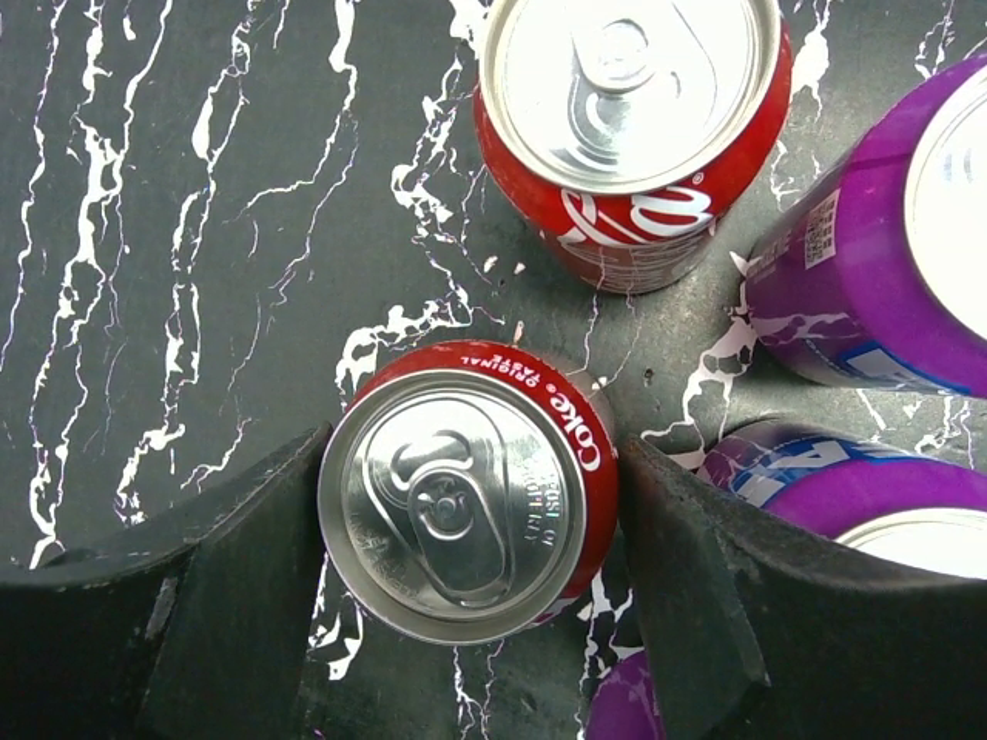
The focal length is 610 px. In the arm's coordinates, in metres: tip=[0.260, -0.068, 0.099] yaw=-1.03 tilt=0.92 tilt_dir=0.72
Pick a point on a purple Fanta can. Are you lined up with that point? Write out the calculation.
Purple Fanta can: at (869, 296)
Spot straight below the gripper: (475, 451)
Offset right in the picture ≈ 0.080 m
Offset up in the picture ≈ 0.032 m
Picture right, in the arm's axes = (cos(yaw), sin(yaw)) = (cos(-1.03), sin(-1.03)) = (0.515, -0.857)
Picture up, in the arm's axes = (-sin(yaw), cos(yaw)) = (0.857, 0.515)
Move = offset right × picture right + offset up × picture up = 0.080 × (0.515, -0.857) + 0.032 × (0.857, 0.515) = (0.069, -0.052) m
Goal = tip + move = (0.260, -0.068) + (0.069, -0.052) = (0.329, -0.120) m
Length of the move = √(0.069² + (-0.052)²) = 0.086 m
Lined up (within 0.02 m)? 0.086 ≥ 0.02, so no
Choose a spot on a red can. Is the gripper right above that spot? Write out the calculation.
Red can: at (628, 114)
Spot straight below the gripper: (475, 451)
Offset right in the picture ≈ 0.037 m
Offset up in the picture ≈ 0.065 m
Picture right, in the arm's axes = (cos(yaw), sin(yaw)) = (cos(-1.03), sin(-1.03)) = (0.515, -0.857)
Picture up, in the arm's axes = (-sin(yaw), cos(yaw)) = (0.857, 0.515)
Move = offset right × picture right + offset up × picture up = 0.037 × (0.515, -0.857) + 0.065 × (0.857, 0.515) = (0.075, 0.002) m
Goal = tip + move = (0.260, -0.068) + (0.075, 0.002) = (0.335, -0.066) m
Length of the move = √(0.075² + 0.002²) = 0.075 m
Lined up (within 0.02 m)? 0.075 ≥ 0.02, so no
